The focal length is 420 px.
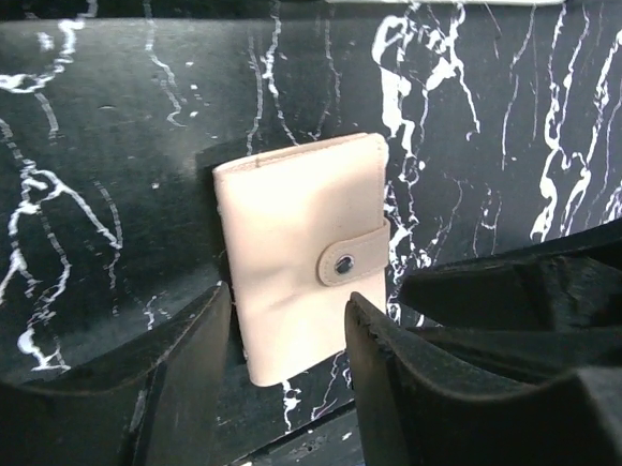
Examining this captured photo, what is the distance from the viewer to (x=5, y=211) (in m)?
0.13

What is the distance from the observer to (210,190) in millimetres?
164

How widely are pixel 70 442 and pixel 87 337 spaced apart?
124mm

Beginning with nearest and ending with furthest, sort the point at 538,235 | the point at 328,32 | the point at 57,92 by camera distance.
the point at 57,92
the point at 328,32
the point at 538,235

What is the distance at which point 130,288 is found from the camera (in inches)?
6.29

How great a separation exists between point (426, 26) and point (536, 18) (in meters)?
0.08

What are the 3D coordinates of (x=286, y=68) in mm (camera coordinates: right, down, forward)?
(-9, -64, 163)

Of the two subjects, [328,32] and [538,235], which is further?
[538,235]

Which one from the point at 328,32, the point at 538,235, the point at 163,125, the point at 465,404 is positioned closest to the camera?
the point at 465,404

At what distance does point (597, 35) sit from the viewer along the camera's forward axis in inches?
10.45

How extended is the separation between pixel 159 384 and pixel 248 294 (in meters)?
0.10

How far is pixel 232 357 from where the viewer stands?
0.20 meters

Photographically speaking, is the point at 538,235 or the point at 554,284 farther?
the point at 538,235

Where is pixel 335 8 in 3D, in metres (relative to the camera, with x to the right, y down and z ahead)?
(0.009, -0.088, 0.165)

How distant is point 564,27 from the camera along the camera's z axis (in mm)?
245

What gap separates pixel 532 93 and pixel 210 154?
19.8 cm

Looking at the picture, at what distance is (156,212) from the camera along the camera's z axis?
0.508ft

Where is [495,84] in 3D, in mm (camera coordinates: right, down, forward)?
(99, -80, 231)

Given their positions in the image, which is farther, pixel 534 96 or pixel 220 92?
pixel 534 96

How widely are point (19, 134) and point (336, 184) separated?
0.11m

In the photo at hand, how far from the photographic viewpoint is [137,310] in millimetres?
165

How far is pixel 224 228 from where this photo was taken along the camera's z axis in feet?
0.52

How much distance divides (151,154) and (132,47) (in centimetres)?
3.5
